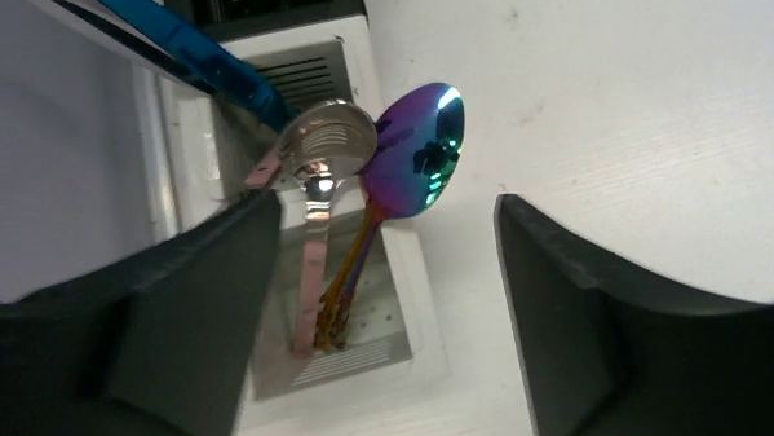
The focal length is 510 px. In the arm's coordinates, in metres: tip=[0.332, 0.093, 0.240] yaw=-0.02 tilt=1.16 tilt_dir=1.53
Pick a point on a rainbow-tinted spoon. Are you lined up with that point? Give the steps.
Rainbow-tinted spoon: at (416, 150)
Going straight down, the gripper lands at: (386, 235)
Offset right in the picture ≈ 0.012 m
Offset up in the picture ≈ 0.033 m
Picture right, in the arm's axes = (cos(yaw), sin(yaw)) = (cos(-0.02), sin(-0.02)) = (1.000, -0.020)
Picture up, in the arm's axes = (-sin(yaw), cos(yaw)) = (0.020, 1.000)
Move = offset right · picture right + offset up · picture up = 0.012 · (1.000, -0.020) + 0.033 · (0.020, 1.000) = (0.013, 0.033) m
Target = tip + move = (0.332, 0.093) + (0.013, 0.033) = (0.345, 0.126) m
Distance to move = √(0.013² + 0.033²) = 0.035 m
Lined up (within 0.02 m)? 0.035 ≥ 0.02, so no
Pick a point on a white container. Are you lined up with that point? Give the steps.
White container: at (388, 254)
Going straight down, the gripper lands at: (386, 235)
Offset right in the picture ≈ 0.001 m
Offset up in the picture ≈ -0.009 m
Picture right, in the arm's axes = (cos(yaw), sin(yaw)) = (cos(-0.02), sin(-0.02)) = (1.000, -0.020)
Picture up, in the arm's axes = (-sin(yaw), cos(yaw)) = (0.020, 1.000)
Move = offset right · picture right + offset up · picture up = 0.001 · (1.000, -0.020) + (-0.009) · (0.020, 1.000) = (0.001, -0.009) m
Target = tip + move = (0.332, 0.093) + (0.001, -0.009) = (0.333, 0.084) m
Distance to move = √(0.001² + (-0.009)²) = 0.009 m
Lined up (within 0.02 m)? 0.009 < 0.02, so yes
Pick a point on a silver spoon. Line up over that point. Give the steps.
Silver spoon: at (330, 141)
Going straight down, the gripper lands at: (386, 235)
Offset right in the picture ≈ -0.026 m
Offset up in the picture ≈ 0.037 m
Picture right, in the arm's axes = (cos(yaw), sin(yaw)) = (cos(-0.02), sin(-0.02)) = (1.000, -0.020)
Picture up, in the arm's axes = (-sin(yaw), cos(yaw)) = (0.020, 1.000)
Move = offset right · picture right + offset up · picture up = -0.026 · (1.000, -0.020) + 0.037 · (0.020, 1.000) = (-0.025, 0.038) m
Target = tip + move = (0.332, 0.093) + (-0.025, 0.038) = (0.307, 0.131) m
Distance to move = √((-0.025)² + 0.038²) = 0.045 m
Lined up already (within 0.02 m)? 0.045 ≥ 0.02, so no
